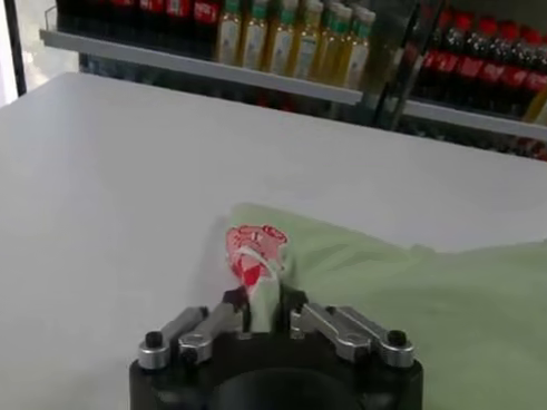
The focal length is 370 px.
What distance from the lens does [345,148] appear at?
495 millimetres

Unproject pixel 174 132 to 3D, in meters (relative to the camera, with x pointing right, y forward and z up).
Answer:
(-0.115, 0.416, 0.084)

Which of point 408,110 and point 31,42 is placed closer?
point 408,110

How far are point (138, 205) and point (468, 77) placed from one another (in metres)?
1.11

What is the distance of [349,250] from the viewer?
11.26 inches

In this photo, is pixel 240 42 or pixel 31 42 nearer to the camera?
pixel 240 42

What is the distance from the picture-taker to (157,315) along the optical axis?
20.9 centimetres

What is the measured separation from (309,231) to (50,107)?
327 millimetres

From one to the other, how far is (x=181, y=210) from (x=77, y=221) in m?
0.08

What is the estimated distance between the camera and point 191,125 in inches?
17.45

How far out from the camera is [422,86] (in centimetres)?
111.0

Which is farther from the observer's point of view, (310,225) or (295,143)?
(295,143)

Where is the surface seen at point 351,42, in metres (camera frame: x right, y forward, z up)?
(0.211, 1.020, 0.442)

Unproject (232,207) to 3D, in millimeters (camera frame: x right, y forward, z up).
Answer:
(-36, 316, -2)

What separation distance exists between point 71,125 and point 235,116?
207 millimetres

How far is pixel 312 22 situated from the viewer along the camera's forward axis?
986 mm

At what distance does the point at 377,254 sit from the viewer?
11.51 inches

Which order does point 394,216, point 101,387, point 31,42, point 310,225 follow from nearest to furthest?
point 101,387
point 310,225
point 394,216
point 31,42

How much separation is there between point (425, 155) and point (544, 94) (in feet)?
2.91

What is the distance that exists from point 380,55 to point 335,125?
56.4 cm

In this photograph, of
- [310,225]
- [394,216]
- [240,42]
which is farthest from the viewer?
[240,42]

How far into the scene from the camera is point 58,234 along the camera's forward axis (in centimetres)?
24.1

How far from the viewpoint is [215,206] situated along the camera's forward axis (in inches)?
12.39
